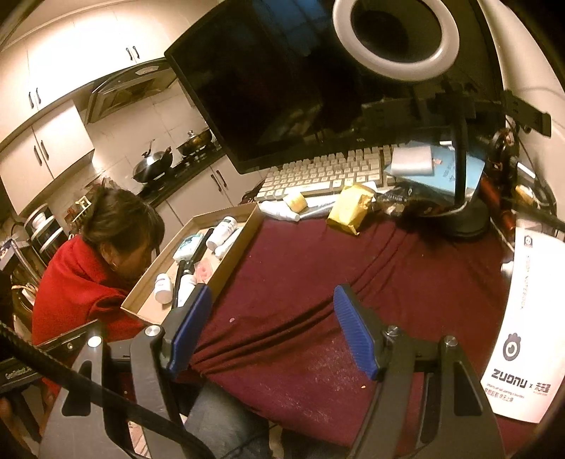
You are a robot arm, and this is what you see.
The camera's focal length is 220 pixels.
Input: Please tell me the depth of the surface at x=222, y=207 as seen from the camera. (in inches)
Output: 55.0 in
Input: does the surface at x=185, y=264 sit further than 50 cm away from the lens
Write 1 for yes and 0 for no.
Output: 0
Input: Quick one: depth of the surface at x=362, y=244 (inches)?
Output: 11.3 in
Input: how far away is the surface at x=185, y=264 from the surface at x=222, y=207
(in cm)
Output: 102.7 cm
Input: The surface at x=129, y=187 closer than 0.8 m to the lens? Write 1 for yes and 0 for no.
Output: 0
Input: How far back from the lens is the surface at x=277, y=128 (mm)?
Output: 477 mm
